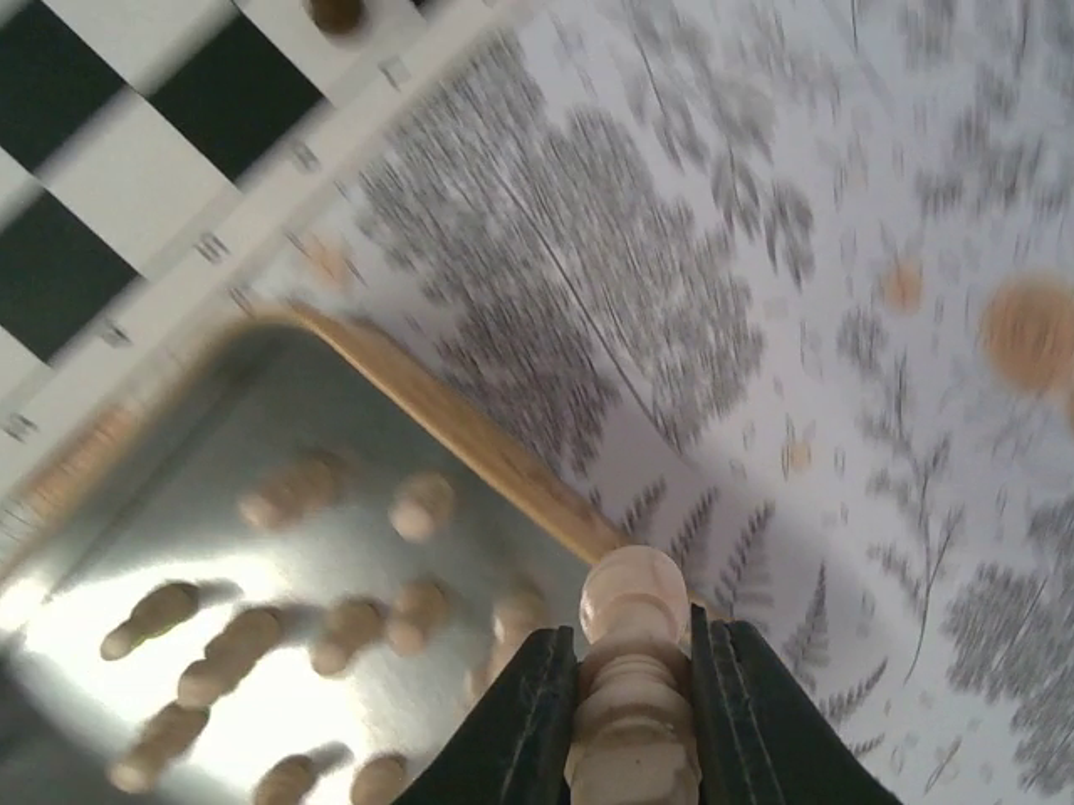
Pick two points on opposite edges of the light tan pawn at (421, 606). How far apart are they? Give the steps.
Actual size ≈ 2.3 cm
Opposite edges: (393, 646), (437, 585)
Apparent size = √((437 - 393)² + (646 - 585)²) = 75 px
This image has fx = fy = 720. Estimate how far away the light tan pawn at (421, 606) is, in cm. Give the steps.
Distance from the camera = focal length · actual size / apparent size = 720 · 2.3 / 75 = 22.1 cm
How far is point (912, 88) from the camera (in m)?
0.235
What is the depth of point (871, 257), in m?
0.238
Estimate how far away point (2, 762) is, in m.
0.210
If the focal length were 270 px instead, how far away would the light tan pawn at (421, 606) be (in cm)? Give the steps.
Distance from the camera = focal length · actual size / apparent size = 270 · 2.3 / 75 = 8.3 cm
